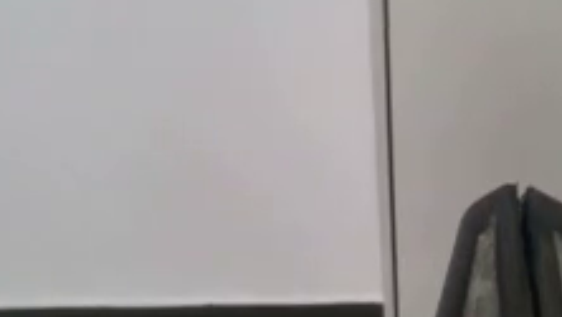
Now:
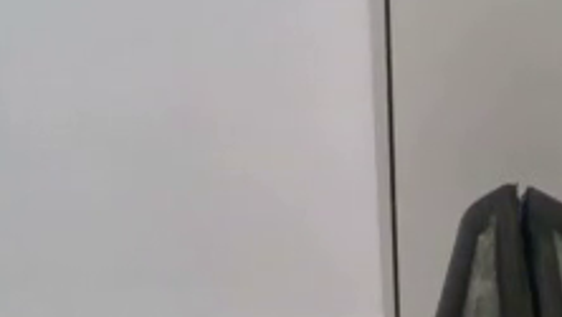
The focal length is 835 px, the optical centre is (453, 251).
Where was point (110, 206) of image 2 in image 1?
[119, 180]
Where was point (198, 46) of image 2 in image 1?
[205, 23]
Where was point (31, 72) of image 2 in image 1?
[44, 47]
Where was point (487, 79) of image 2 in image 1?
[478, 42]
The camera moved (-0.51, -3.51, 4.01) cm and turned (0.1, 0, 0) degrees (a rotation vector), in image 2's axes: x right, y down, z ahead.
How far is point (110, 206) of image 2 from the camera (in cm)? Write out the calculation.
In image 1: (119, 180)
Lens distortion: small
With the camera's turn undone = (119, 180) rotated by (-0.1, 0, 0) degrees = (119, 181)
Parallax in y = 181 − 206 = -25 px
Pixels from centre = 181 − 251 = -70 px
Depth = (focal length × move down − pixels from centre × move ahead) ÷ parallax = (835 × (-3.51) − (-70) × 4.01) ÷ (-25) = (-2930.85 − (-280.7)) ÷ (-25) = -2650.15 ÷ (-25) = 106.0 cm
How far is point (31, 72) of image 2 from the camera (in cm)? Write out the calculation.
In image 1: (44, 47)
Lens distortion: small
With the camera's turn undone = (44, 47) rotated by (-0.1, 0, 0) degrees = (44, 49)
Parallax in y = 49 − 72 = -23 px
Pixels from centre = 49 − 251 = -202 px
Depth = (focal length × move down − pixels from centre × move ahead) ÷ parallax = (835 × (-3.51) − (-202) × 4.01) ÷ (-23) = (-2930.85 − (-810.02)) ÷ (-23) = -2120.83 ÷ (-23) = 92.2 cm
